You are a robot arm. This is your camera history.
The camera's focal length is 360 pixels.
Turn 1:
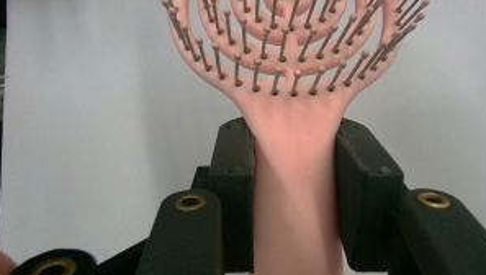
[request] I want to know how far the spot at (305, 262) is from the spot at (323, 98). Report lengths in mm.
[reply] Around 45 mm.
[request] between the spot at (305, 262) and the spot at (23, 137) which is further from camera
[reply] The spot at (23, 137).
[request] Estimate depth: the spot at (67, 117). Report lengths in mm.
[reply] Around 209 mm.
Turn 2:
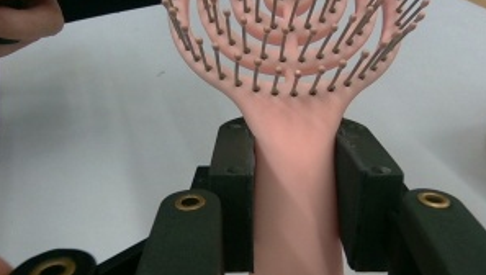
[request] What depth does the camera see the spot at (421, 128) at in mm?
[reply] Around 253 mm.
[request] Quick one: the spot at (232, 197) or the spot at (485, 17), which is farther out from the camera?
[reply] The spot at (485, 17).
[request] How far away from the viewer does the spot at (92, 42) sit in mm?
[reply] Around 379 mm.
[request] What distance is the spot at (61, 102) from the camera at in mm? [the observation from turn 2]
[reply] Around 302 mm.
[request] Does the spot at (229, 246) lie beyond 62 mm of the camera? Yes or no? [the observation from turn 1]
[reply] Yes.
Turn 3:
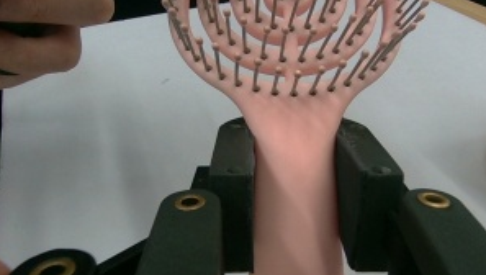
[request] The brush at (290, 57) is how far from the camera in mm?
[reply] Around 98 mm.
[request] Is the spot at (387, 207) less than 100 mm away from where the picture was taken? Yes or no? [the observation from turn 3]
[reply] Yes.
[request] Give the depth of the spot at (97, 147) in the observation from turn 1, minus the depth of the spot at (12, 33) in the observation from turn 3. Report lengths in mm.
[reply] 30 mm.
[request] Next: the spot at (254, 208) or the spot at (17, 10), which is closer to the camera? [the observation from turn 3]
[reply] The spot at (254, 208).
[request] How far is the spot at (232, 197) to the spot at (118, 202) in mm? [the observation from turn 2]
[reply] Around 163 mm.
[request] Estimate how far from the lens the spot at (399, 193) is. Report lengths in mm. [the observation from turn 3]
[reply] Around 77 mm.
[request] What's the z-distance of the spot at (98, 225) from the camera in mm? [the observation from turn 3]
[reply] Around 212 mm.
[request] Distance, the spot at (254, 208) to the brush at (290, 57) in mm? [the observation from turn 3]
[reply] Around 42 mm.
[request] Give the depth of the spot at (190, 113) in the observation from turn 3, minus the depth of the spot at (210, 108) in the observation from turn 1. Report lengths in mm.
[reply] 83 mm.
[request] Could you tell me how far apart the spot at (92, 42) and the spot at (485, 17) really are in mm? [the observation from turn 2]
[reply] Around 423 mm.
